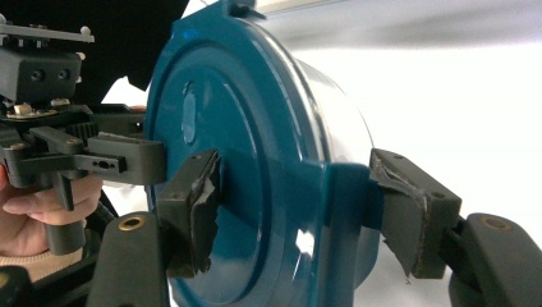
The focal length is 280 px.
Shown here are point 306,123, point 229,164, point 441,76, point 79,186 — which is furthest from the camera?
point 79,186

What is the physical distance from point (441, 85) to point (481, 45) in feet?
0.087

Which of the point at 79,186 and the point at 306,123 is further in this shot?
the point at 79,186

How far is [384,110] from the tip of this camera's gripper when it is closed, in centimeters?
9.3

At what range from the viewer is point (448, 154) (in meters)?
0.141

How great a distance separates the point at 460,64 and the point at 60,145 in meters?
0.218

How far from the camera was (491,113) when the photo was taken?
0.438ft

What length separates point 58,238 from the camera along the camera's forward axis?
0.201m

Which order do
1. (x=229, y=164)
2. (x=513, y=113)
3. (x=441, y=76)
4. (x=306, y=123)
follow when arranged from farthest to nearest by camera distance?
(x=441, y=76), (x=513, y=113), (x=229, y=164), (x=306, y=123)

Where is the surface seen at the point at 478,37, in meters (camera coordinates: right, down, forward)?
(0.113, -0.063, 0.149)

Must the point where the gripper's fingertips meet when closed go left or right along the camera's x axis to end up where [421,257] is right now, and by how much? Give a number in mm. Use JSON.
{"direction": "right", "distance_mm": 27}

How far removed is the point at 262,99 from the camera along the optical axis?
0.261 feet

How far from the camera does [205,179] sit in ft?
0.249

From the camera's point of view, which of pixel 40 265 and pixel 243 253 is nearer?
pixel 243 253

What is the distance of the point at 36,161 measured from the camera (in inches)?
5.26

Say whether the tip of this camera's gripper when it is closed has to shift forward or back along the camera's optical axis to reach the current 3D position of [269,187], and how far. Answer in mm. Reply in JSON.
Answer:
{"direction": "back", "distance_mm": 33}

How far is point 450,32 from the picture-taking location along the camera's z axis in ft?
0.523

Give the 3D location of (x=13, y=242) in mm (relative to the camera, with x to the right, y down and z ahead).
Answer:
(-189, 65, 203)

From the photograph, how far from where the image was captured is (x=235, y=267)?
0.094 m

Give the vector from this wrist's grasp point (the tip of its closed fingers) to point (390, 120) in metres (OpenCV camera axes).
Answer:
(0.064, -0.028, 0.054)

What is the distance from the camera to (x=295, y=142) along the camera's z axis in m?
0.070

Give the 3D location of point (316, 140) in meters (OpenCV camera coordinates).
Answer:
(0.012, -0.004, 0.071)

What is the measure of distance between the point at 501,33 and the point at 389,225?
0.134 metres

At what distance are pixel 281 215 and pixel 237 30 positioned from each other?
0.061m

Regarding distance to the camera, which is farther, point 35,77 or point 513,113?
point 35,77

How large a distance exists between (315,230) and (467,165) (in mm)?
108
